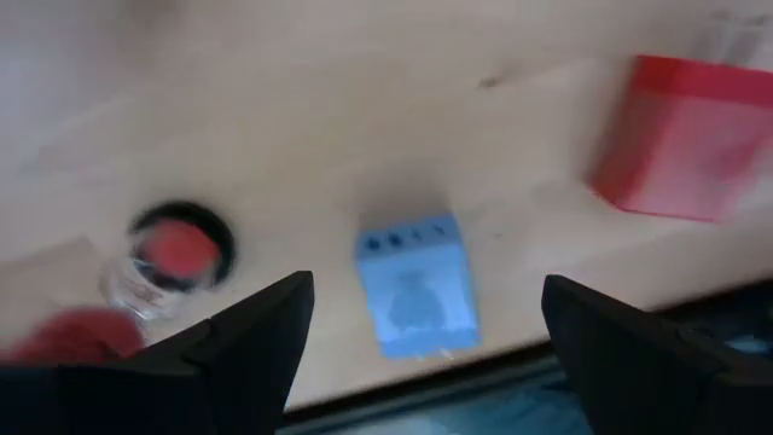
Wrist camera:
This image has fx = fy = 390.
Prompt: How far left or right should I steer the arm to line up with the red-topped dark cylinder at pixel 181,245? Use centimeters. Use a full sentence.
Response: To be in line with the red-topped dark cylinder at pixel 181,245, the fingertips should slide 10.0 cm to the left.

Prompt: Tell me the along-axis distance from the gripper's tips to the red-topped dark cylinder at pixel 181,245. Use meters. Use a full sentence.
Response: Ignoring sideways offset, the red-topped dark cylinder at pixel 181,245 is ahead of the fingertips along the tool axis by 0.057 m.

